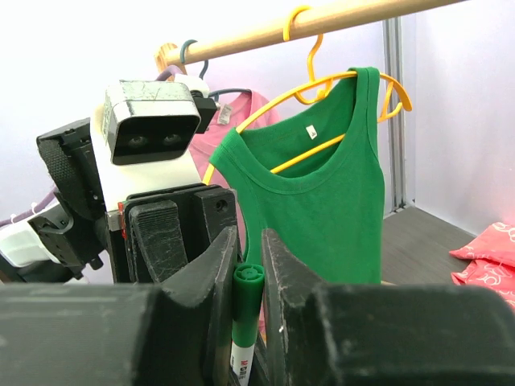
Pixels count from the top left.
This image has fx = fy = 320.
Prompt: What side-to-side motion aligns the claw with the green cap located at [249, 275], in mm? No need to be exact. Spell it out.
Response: One millimetre to the right

